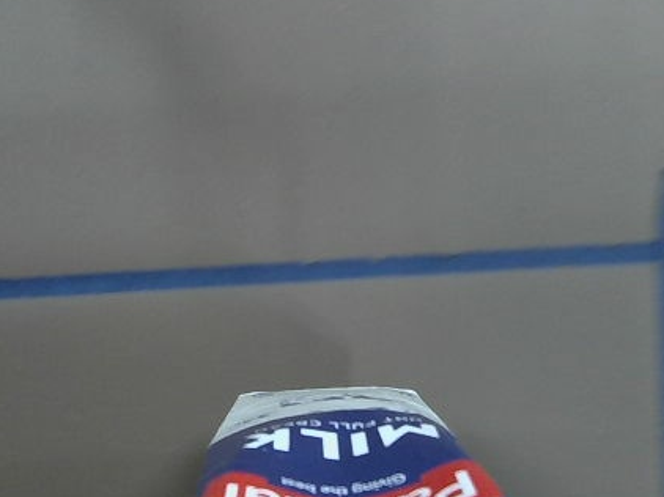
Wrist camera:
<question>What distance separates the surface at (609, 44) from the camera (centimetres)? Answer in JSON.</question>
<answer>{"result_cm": 34.6}</answer>
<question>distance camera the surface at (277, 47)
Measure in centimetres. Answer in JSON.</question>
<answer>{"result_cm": 34.3}</answer>
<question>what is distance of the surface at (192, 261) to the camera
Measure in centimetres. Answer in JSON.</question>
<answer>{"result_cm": 33.7}</answer>
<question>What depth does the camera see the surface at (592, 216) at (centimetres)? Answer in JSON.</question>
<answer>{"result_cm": 34.2}</answer>
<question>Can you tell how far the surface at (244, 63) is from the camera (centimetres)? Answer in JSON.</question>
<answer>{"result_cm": 34.2}</answer>
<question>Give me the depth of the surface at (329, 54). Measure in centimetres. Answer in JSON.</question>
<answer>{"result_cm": 34.3}</answer>
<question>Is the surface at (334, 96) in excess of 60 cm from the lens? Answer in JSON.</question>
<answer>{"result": false}</answer>
